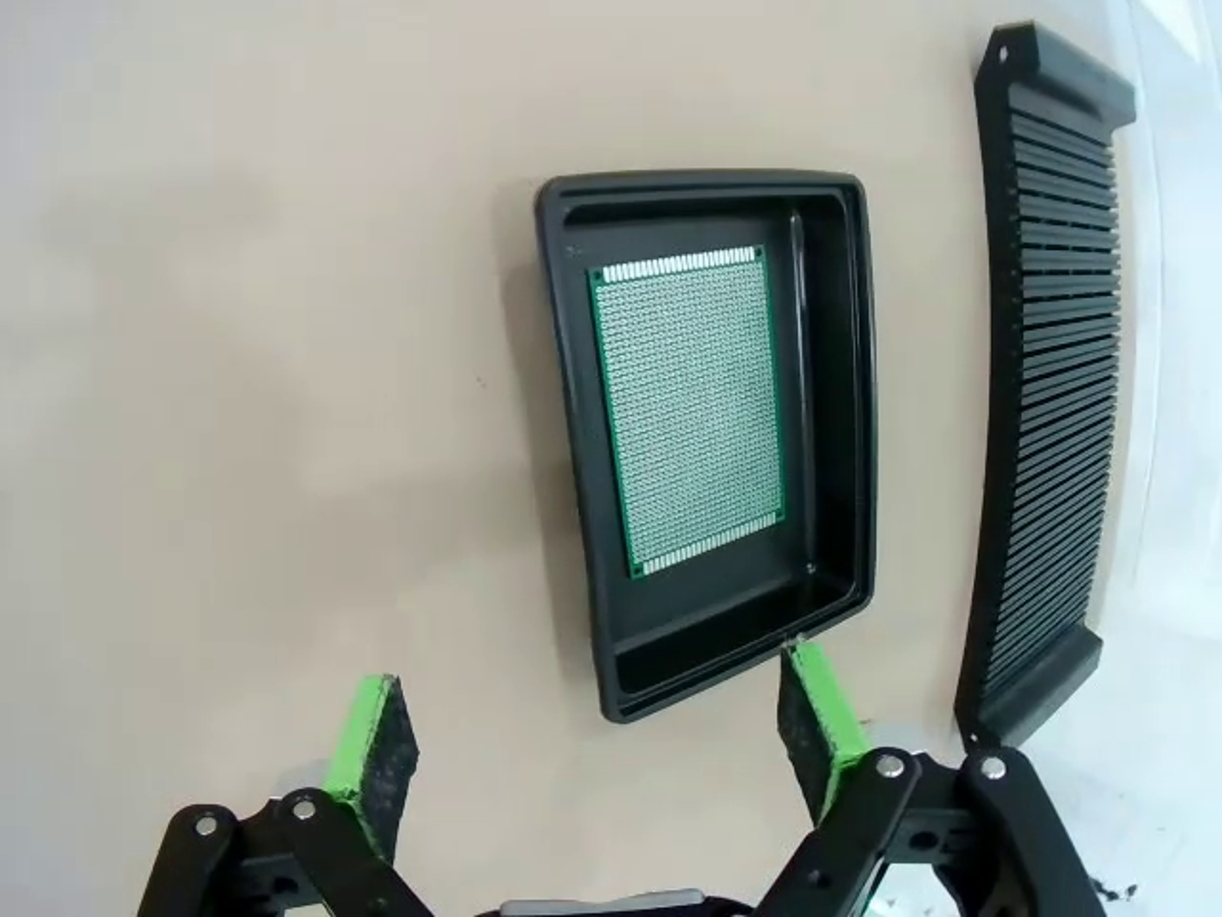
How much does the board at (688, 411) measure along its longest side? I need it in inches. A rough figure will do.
Estimated 4 inches.

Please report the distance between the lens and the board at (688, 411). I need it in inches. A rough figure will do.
About 10 inches.

